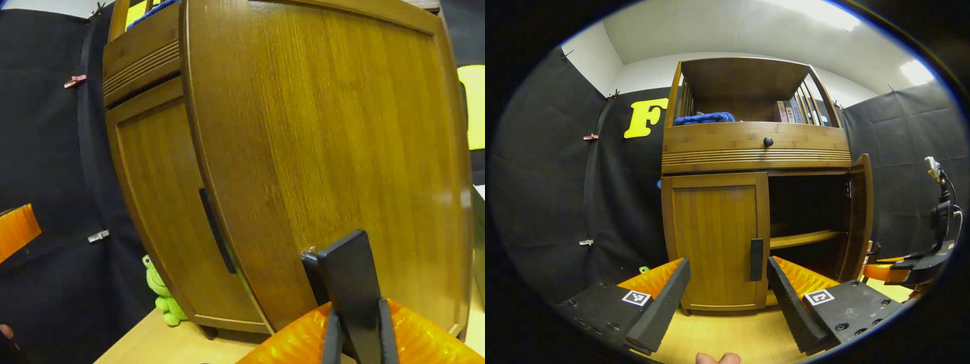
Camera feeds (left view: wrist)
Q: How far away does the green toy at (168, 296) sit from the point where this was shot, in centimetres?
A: 70.7 centimetres
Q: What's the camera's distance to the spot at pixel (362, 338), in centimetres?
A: 11.2 centimetres
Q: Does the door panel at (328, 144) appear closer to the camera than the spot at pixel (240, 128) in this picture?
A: no
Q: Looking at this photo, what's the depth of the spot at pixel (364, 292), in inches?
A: 4.6 inches
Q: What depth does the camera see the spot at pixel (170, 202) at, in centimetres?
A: 45.8 centimetres
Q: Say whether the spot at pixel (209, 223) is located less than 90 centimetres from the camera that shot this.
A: yes
